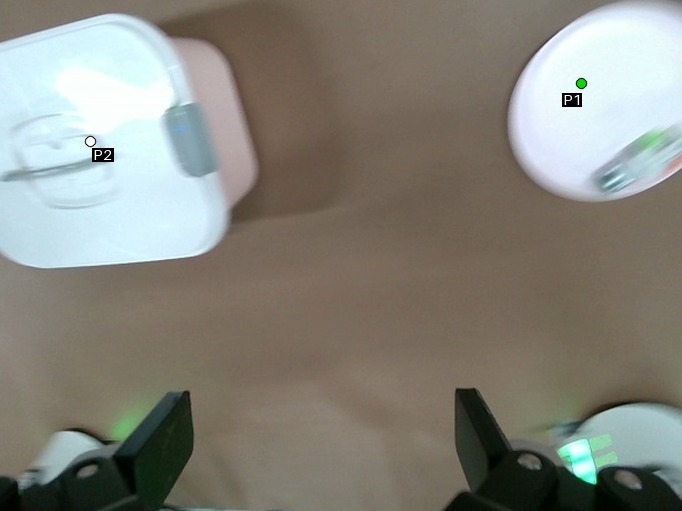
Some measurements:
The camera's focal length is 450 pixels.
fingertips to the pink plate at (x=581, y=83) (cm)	42.4
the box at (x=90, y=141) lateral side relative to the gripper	left
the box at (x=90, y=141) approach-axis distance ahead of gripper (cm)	30.2
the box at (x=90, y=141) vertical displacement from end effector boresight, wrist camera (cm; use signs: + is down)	-12.0
